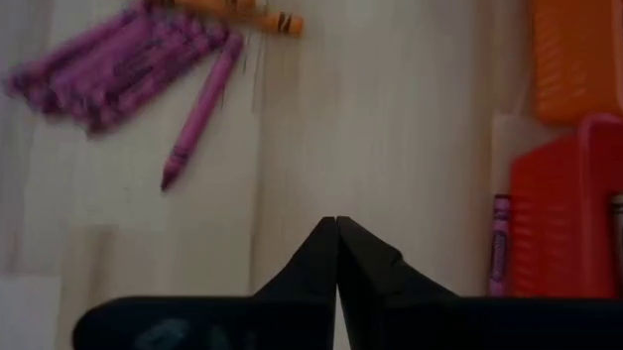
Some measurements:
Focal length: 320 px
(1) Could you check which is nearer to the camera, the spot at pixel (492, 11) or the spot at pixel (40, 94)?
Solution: That's the spot at pixel (40, 94).
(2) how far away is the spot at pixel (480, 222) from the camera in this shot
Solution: Roughly 19.0 cm from the viewpoint.
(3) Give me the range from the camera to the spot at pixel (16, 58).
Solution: 16.4 cm, roughly.
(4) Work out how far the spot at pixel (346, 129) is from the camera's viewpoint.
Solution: Its depth is about 18.4 cm.
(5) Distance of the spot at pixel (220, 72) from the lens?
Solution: It's roughly 17.0 cm from the lens.
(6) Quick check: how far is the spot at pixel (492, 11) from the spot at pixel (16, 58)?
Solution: My estimate is 27.1 cm.
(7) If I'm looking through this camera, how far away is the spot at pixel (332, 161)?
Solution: Its depth is about 18.1 cm.
